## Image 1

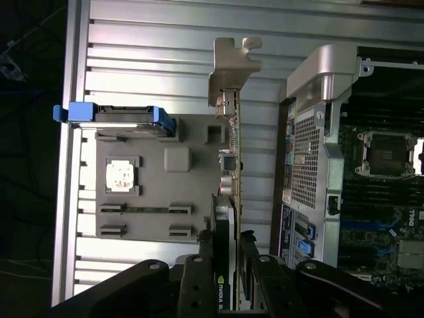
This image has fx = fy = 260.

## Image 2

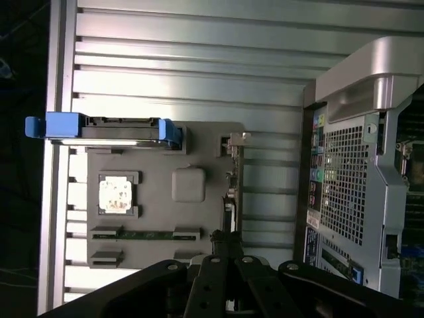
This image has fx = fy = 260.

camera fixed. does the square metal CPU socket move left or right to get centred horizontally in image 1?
right
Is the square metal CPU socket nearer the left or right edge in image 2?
left
